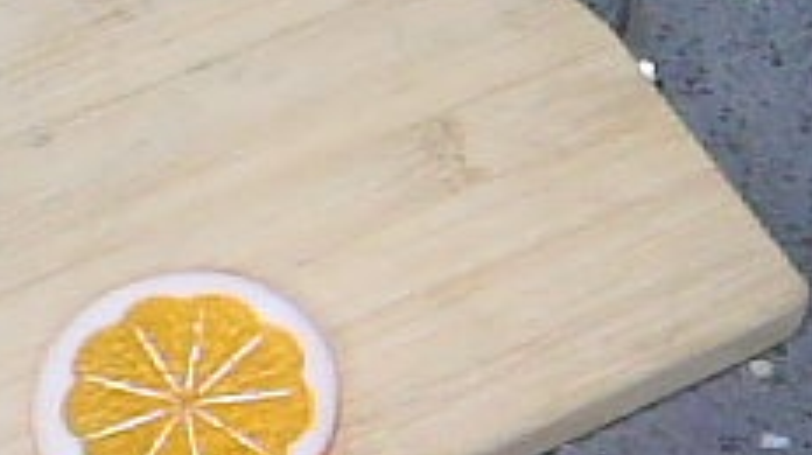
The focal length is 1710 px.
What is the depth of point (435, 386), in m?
0.330
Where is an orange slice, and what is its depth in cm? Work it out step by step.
Position in the image: (190, 390)
Edge pixels: (36, 406), (337, 406)
Size in the image = 337 - 36 = 301 px
Real size ~ 5.8 cm
Distance from the camera = focal length * real size / size in the image = 1710 * 5.8 / 301 = 33.0 cm
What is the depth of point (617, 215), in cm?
35.1
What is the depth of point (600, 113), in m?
0.366
